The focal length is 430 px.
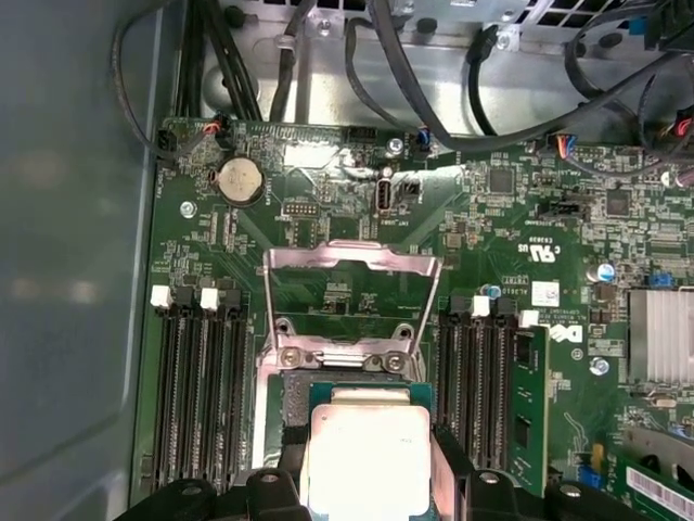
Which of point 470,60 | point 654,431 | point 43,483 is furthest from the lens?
point 470,60

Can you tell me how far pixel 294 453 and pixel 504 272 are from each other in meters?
0.128

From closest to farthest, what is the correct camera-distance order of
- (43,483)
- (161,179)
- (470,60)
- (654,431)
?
(43,483), (654,431), (161,179), (470,60)

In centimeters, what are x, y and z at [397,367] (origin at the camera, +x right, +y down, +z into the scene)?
(2.3, 4.5, 19.1)

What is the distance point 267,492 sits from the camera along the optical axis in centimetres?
9.8

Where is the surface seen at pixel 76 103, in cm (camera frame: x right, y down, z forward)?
(-8.6, -5.2, 13.7)

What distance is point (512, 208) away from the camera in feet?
0.673

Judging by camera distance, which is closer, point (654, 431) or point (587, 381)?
point (654, 431)

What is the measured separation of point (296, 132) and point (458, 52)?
0.319ft

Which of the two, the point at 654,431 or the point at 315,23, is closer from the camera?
the point at 654,431

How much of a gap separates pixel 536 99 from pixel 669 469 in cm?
17.6

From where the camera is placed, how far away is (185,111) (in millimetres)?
214

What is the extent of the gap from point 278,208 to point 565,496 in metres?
0.153

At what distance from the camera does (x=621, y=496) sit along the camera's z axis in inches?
6.77

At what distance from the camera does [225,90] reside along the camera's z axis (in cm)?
21.8

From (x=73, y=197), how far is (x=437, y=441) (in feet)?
0.467

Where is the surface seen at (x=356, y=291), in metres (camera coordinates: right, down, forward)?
(0.005, 0.012, 0.199)

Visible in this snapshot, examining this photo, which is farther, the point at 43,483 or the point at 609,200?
the point at 609,200

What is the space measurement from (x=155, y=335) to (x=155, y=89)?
11.2cm

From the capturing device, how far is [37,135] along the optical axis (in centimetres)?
11.9

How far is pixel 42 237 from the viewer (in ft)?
0.410

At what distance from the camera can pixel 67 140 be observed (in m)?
0.134

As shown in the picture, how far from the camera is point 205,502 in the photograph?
97 millimetres
